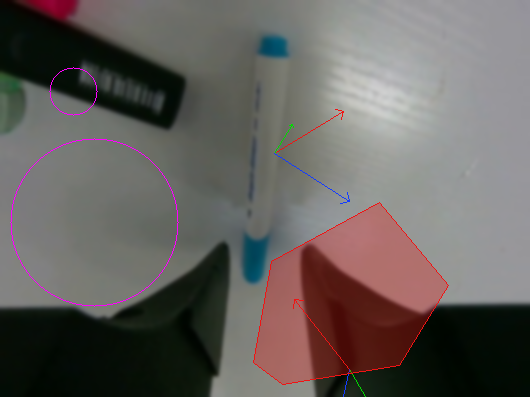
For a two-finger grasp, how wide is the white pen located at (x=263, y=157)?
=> 0.5 inches
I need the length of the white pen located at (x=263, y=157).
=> 4.8 inches
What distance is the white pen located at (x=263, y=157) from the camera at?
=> 5.9 inches
